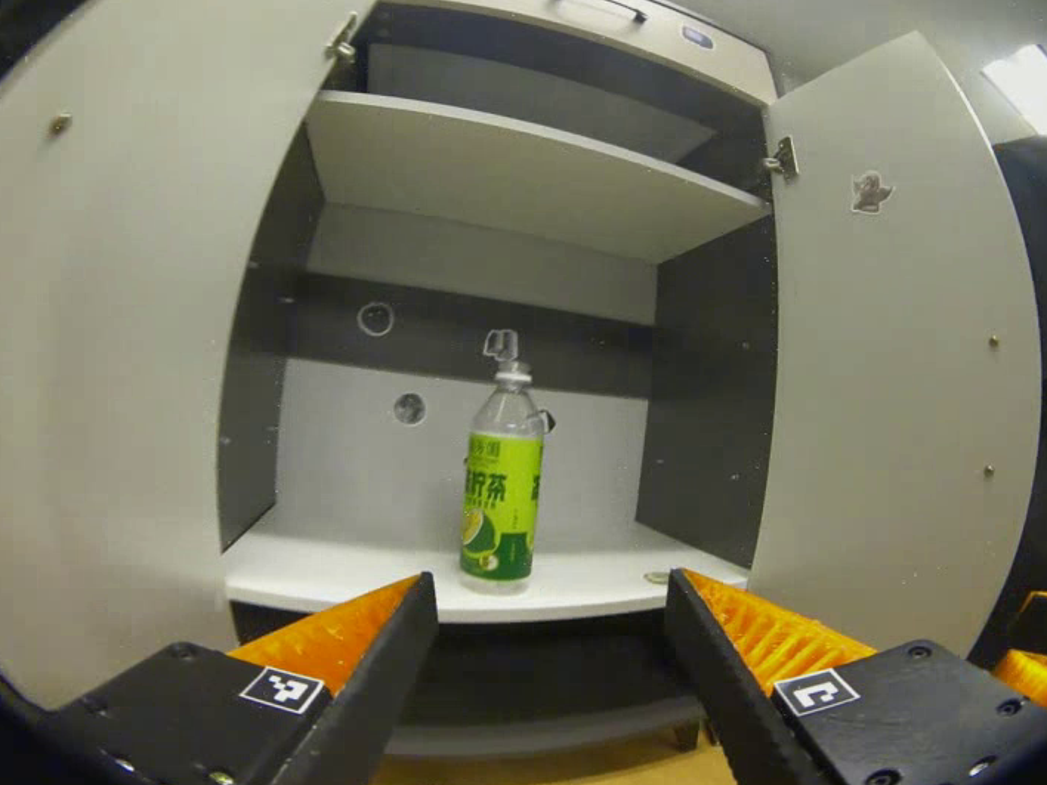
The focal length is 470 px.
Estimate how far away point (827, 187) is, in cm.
35.4
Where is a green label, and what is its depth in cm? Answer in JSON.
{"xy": [502, 504], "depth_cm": 34.2}
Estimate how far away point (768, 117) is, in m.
0.431
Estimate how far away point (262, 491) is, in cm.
41.9
